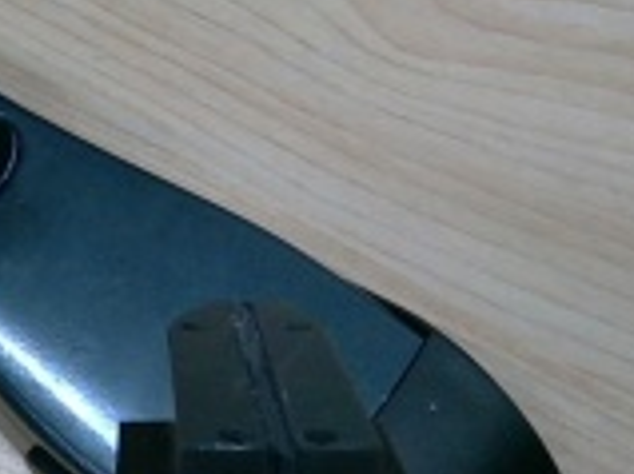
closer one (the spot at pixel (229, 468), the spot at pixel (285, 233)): The spot at pixel (229, 468).
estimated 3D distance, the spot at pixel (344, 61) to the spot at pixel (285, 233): 5cm.
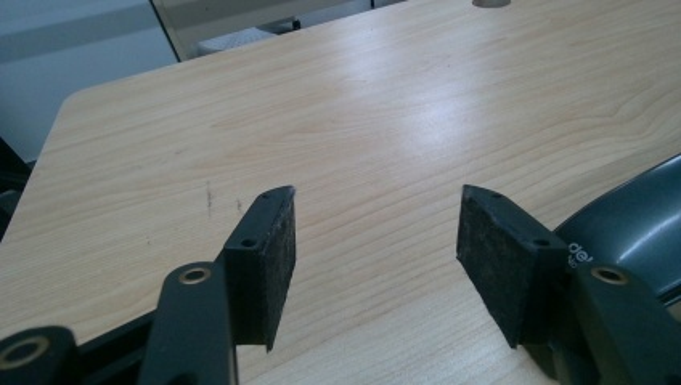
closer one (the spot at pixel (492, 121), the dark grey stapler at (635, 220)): The dark grey stapler at (635, 220).
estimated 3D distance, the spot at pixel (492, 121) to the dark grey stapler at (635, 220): 16cm.
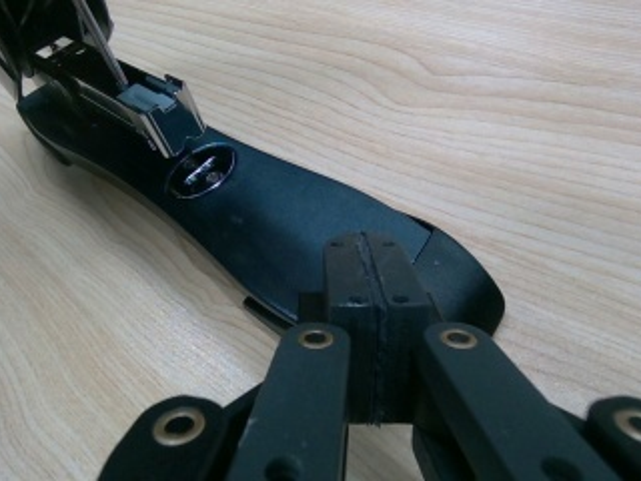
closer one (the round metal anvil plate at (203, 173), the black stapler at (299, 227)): The black stapler.
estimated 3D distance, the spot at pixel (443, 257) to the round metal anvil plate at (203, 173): 9cm.
